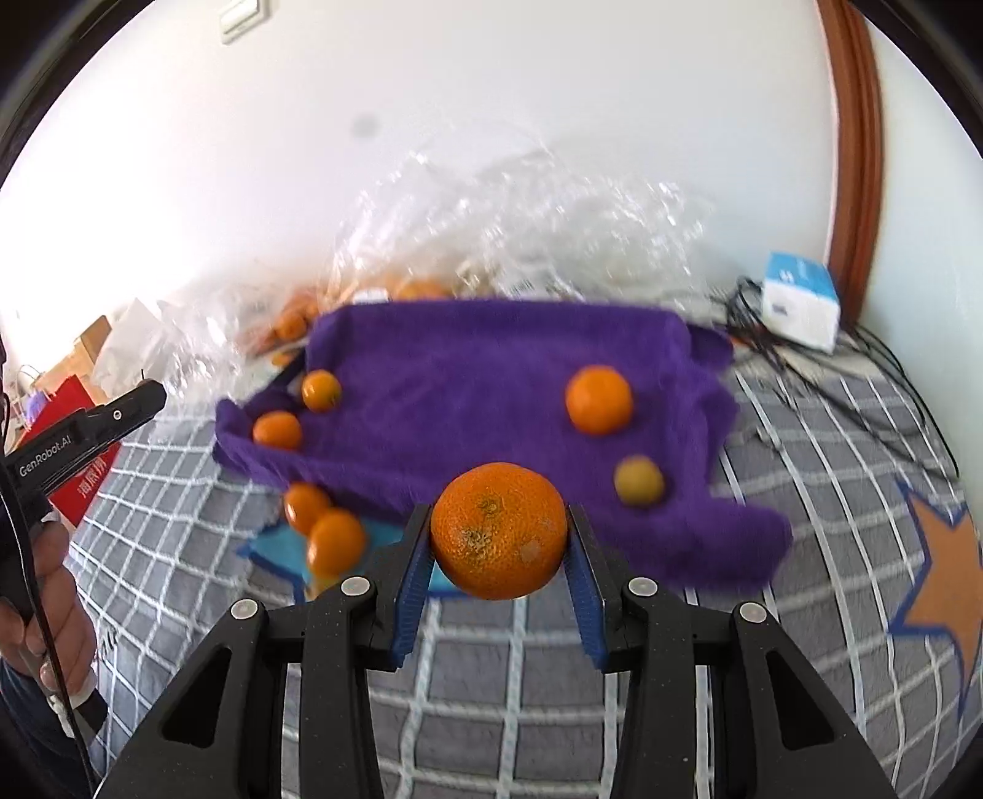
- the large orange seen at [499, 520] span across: 3.7 centimetres
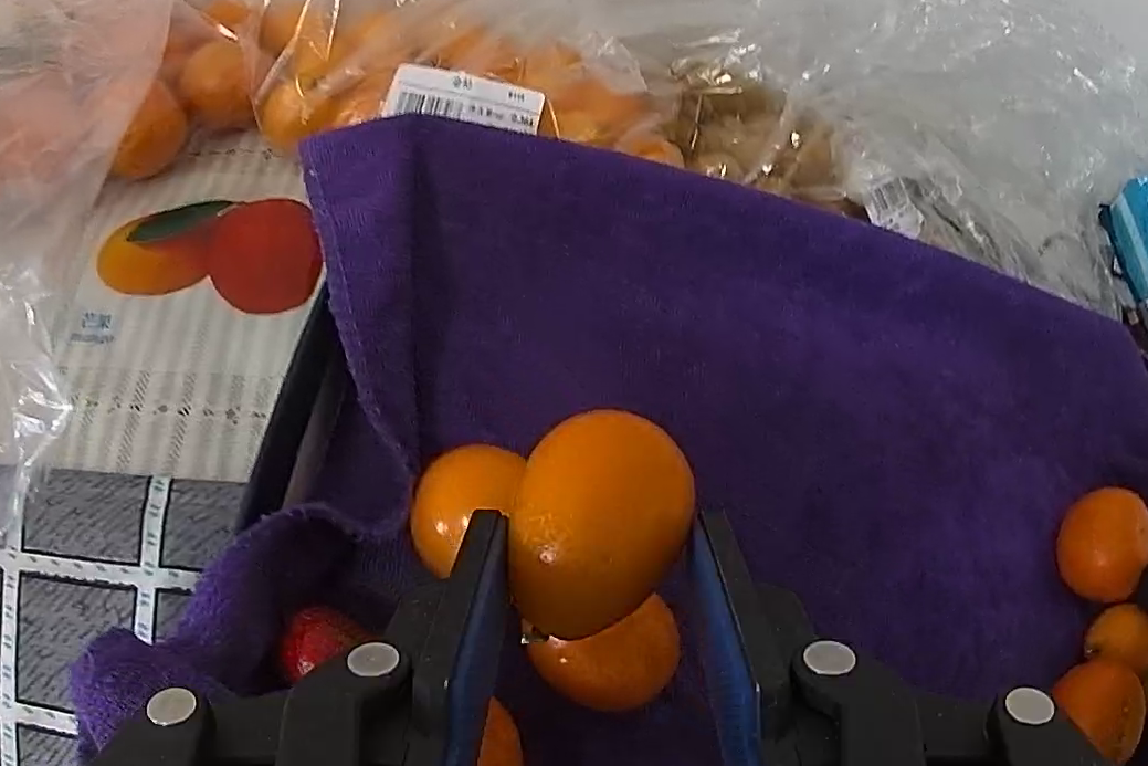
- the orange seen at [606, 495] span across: 2.9 centimetres
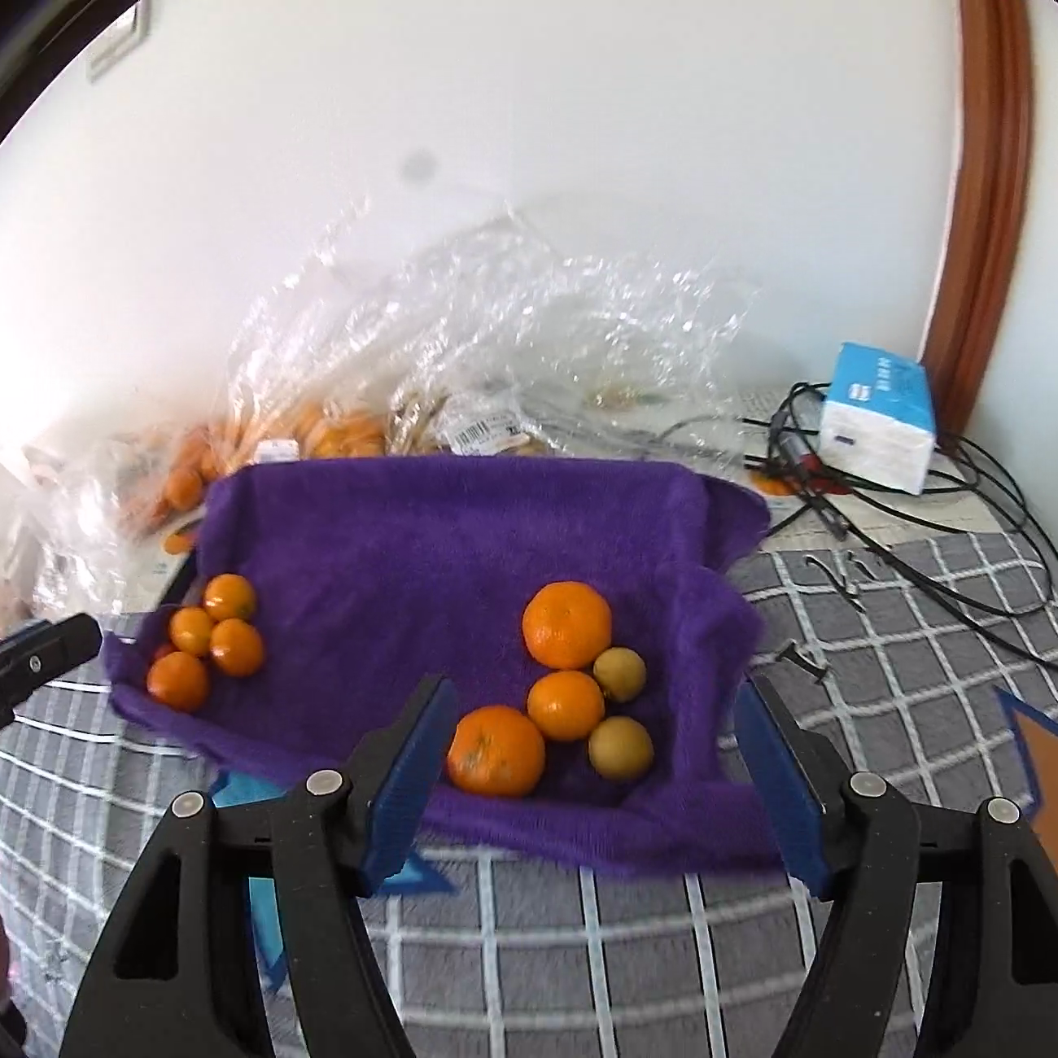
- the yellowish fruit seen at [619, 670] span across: 2.2 centimetres
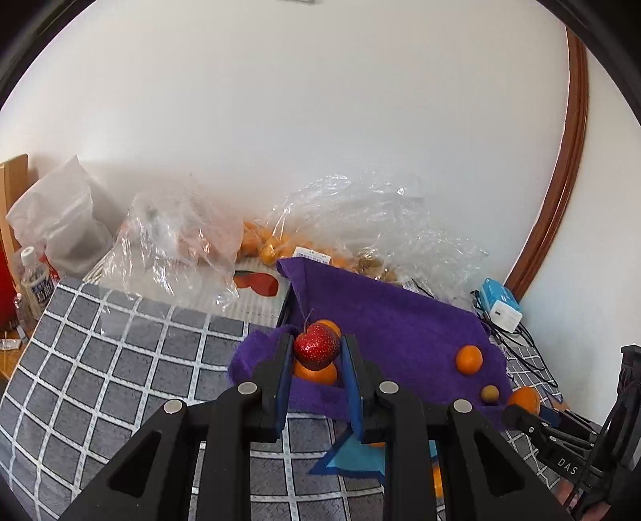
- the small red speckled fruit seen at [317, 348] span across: 2.2 centimetres
